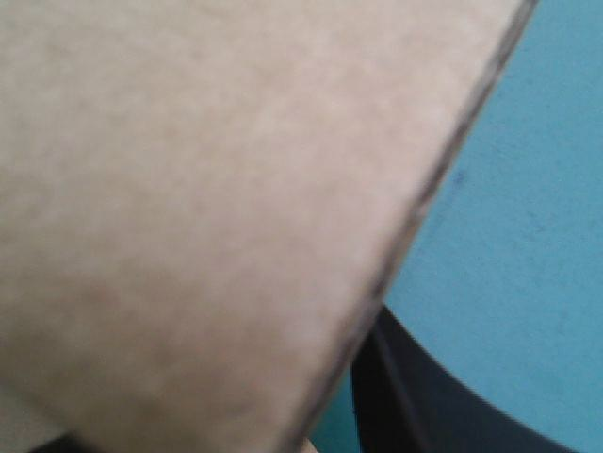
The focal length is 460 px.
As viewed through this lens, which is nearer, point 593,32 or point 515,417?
point 515,417

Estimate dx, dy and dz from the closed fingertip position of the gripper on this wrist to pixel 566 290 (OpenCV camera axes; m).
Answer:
(0.123, 0.008, 0.098)

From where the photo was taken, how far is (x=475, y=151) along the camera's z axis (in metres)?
0.248

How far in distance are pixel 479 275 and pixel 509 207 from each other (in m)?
0.040

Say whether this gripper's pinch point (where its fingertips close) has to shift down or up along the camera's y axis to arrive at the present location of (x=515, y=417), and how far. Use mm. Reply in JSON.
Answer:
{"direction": "down", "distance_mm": 59}

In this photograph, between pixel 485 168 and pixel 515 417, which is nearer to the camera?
pixel 515 417

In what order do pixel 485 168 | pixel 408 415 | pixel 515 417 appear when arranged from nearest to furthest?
1. pixel 408 415
2. pixel 515 417
3. pixel 485 168

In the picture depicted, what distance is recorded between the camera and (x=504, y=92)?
26.0 cm

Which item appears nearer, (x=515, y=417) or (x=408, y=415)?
(x=408, y=415)

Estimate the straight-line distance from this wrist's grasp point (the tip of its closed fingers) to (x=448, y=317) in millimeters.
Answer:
118

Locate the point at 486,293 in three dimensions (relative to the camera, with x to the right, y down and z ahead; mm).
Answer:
(88, 42, 221)

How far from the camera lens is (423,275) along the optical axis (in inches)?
8.88

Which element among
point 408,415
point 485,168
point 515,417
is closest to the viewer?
point 408,415

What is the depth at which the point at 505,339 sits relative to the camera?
0.700ft

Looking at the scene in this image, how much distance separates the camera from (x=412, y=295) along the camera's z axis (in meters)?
0.222

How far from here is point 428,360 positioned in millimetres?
88

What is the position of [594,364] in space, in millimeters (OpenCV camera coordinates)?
(130, 71, 208)

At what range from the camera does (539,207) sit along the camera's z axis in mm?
236

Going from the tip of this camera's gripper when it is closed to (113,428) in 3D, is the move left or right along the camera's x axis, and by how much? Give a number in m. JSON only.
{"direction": "left", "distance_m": 0.024}

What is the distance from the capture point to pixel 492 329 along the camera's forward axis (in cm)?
21.5

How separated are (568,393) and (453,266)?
7.1 cm

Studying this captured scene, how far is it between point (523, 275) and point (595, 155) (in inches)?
3.11

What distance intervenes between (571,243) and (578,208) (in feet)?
0.065

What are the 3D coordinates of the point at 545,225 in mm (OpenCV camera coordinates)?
(121, 10, 232)

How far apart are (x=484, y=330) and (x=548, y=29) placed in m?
0.180

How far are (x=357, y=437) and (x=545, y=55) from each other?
8.96 inches

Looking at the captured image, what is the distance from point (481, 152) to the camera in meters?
0.248
